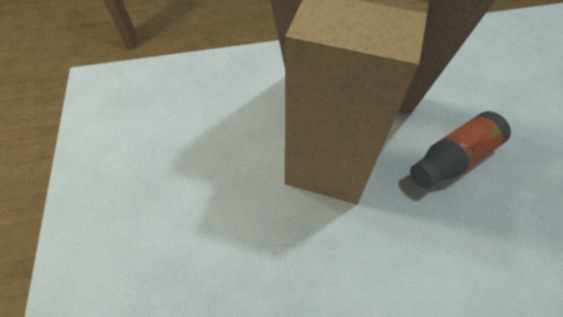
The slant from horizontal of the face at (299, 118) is 90°.
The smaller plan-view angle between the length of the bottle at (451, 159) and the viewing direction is 57°.
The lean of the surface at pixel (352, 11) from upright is 90°.
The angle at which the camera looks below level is 58°.
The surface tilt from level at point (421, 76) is 70°.
